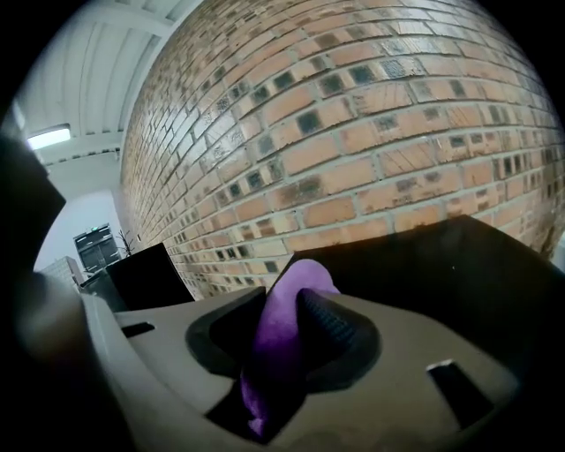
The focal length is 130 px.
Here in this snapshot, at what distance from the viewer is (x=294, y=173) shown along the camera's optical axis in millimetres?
273

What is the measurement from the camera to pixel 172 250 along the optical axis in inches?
28.82

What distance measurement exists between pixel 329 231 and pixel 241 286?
422mm

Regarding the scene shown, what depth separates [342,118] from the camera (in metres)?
0.200

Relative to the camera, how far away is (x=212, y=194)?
1.288 ft

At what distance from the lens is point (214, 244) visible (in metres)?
0.478

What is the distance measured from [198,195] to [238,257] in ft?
0.868

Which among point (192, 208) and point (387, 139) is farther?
point (192, 208)

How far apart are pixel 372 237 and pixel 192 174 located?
22.30 inches

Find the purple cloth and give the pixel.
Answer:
[285,332]

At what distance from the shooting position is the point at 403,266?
0.480 ft

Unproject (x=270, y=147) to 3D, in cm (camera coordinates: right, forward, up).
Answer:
(-2.9, 27.3, 16.7)

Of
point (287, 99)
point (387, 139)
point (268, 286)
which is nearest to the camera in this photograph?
point (387, 139)

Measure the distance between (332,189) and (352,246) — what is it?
0.406 ft

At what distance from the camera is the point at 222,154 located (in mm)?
327

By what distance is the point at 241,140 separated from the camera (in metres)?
0.293

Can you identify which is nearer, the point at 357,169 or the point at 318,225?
the point at 357,169

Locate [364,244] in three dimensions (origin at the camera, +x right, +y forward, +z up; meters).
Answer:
(0.160, 0.238, -0.044)
